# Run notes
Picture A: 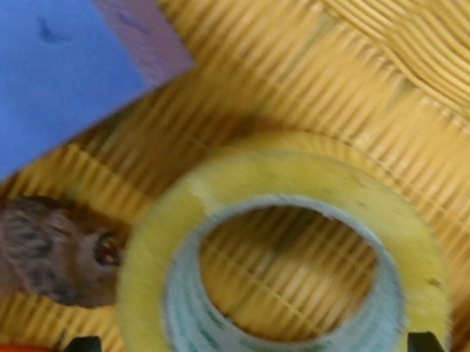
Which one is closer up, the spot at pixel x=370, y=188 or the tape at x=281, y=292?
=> The spot at pixel x=370, y=188.
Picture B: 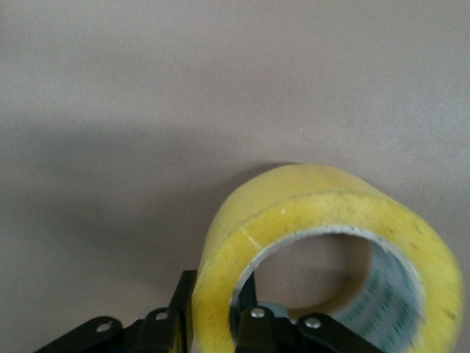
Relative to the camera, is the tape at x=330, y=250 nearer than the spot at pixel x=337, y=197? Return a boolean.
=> False
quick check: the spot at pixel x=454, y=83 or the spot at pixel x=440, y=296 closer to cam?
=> The spot at pixel x=440, y=296.
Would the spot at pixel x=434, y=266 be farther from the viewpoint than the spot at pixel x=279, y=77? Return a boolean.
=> False
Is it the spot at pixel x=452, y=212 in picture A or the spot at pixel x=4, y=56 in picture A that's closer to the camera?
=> The spot at pixel x=4, y=56 in picture A.
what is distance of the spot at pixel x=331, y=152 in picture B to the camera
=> 0.191 m.
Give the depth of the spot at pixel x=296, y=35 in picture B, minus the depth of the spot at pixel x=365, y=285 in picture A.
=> -0.032 m.
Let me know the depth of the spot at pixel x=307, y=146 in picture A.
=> 0.173 m.
